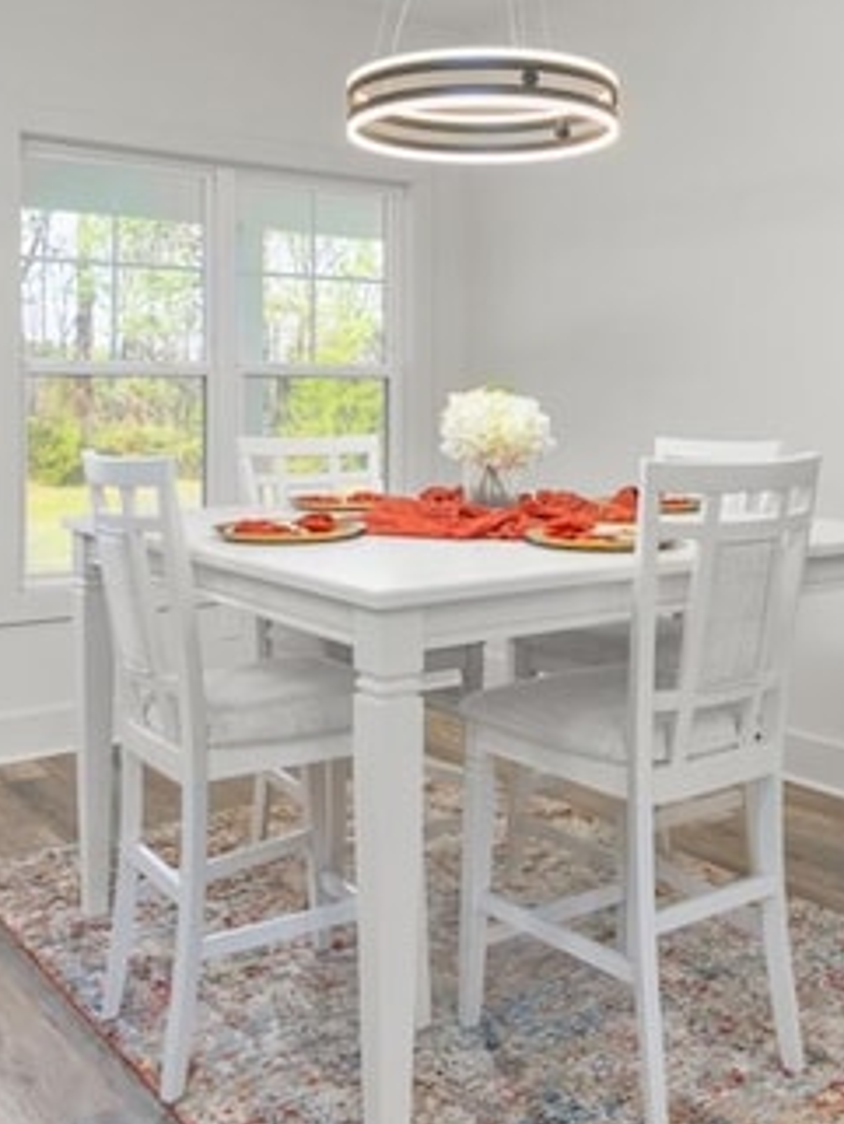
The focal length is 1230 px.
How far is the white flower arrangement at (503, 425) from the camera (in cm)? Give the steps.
Endpoints: (438, 429), (552, 429)
Physical size ~ 25.2 cm
Size in pixels = 552 - 438 = 114 px
Distance from the camera = focal length * physical size / size in pixels = 1230 * 25.2 / 114 = 271.9 cm
